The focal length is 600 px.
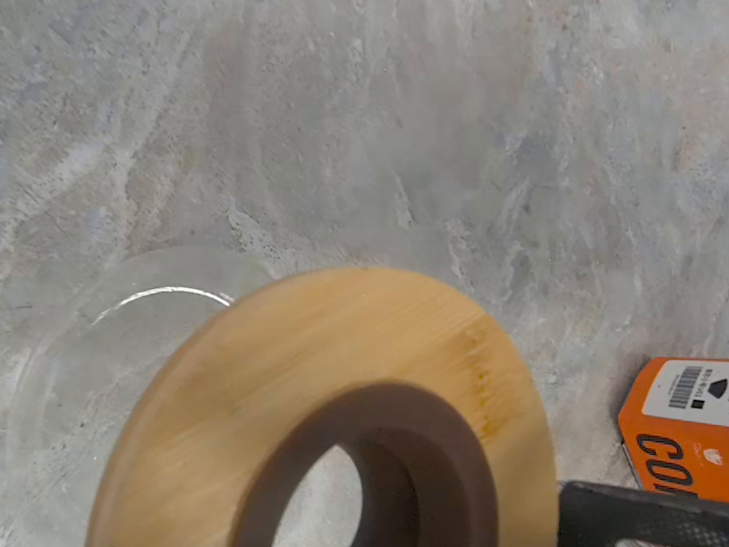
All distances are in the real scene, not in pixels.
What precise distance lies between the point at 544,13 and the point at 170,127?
0.213 m

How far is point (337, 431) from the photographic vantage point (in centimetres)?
10.5

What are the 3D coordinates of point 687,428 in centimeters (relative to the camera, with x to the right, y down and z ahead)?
(16.0, 7.4, 33.1)

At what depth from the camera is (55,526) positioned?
7.34 inches

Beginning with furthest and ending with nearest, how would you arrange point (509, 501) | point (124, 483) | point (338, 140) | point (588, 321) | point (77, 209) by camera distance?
point (588, 321) → point (338, 140) → point (77, 209) → point (509, 501) → point (124, 483)

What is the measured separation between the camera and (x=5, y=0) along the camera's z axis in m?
0.178

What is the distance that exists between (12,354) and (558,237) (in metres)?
0.267

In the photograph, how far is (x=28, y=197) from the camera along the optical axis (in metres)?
0.182

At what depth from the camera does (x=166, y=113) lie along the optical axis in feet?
0.687

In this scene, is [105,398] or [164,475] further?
[105,398]

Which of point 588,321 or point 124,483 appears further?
point 588,321

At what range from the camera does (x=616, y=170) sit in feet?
1.193

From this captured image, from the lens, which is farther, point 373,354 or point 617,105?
point 617,105

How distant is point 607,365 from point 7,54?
12.87 inches

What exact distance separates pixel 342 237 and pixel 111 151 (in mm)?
99

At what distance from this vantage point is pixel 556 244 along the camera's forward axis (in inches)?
13.17

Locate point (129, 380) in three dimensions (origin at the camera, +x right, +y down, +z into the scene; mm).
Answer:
(-83, 35, 201)

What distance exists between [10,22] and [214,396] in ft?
0.511

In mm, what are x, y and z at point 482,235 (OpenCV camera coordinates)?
(54, -17, 302)

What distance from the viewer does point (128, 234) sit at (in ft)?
0.659

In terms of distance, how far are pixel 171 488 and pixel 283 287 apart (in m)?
0.035

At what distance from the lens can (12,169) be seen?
179 millimetres

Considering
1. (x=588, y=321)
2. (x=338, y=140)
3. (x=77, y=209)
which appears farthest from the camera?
(x=588, y=321)
